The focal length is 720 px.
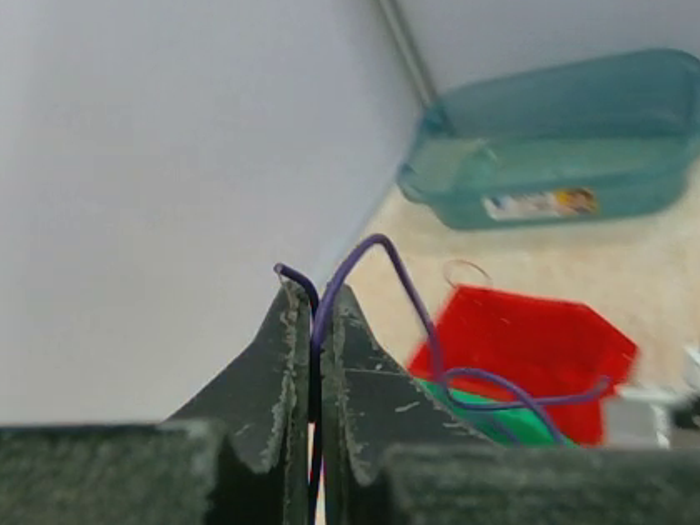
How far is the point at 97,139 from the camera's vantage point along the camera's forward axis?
0.739m

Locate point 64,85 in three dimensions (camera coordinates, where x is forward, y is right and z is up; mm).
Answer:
(704, -290, 178)

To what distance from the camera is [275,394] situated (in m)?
0.090

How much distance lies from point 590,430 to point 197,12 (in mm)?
607

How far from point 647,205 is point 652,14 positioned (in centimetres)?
24.8

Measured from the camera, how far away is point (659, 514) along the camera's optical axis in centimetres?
3.3

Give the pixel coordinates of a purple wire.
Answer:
[405, 280]

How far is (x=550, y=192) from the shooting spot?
821 mm

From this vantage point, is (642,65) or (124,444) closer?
(124,444)

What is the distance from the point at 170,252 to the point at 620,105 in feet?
1.986

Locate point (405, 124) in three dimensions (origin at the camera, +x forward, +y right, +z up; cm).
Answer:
(114.3, 8.8, 22.1)

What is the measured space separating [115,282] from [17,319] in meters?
0.112

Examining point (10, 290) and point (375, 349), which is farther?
point (10, 290)

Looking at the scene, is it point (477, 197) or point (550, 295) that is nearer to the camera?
point (550, 295)

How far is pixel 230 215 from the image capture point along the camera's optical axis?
0.890 meters

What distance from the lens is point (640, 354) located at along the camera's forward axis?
2.339ft

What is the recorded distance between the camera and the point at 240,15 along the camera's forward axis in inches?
34.08

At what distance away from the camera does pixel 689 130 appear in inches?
34.77
